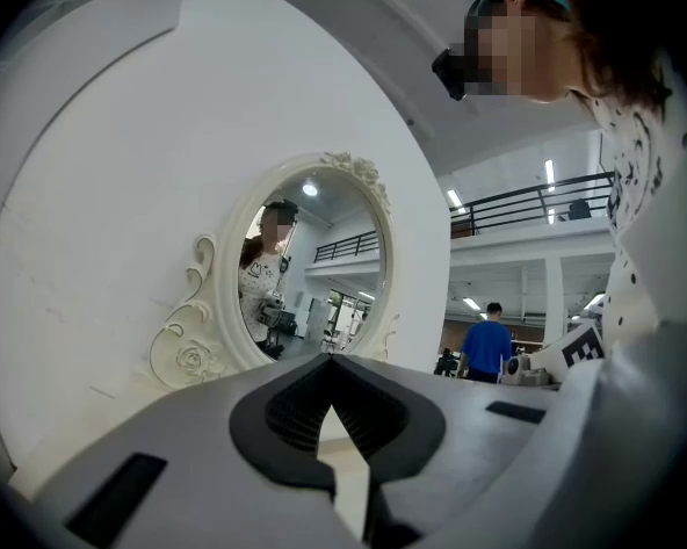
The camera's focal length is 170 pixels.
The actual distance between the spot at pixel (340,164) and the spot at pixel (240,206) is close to 31.4 cm.
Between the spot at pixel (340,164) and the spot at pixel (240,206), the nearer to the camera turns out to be the spot at pixel (240,206).
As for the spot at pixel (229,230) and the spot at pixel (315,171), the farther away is the spot at pixel (315,171).
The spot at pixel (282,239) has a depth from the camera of 39.6 cm.
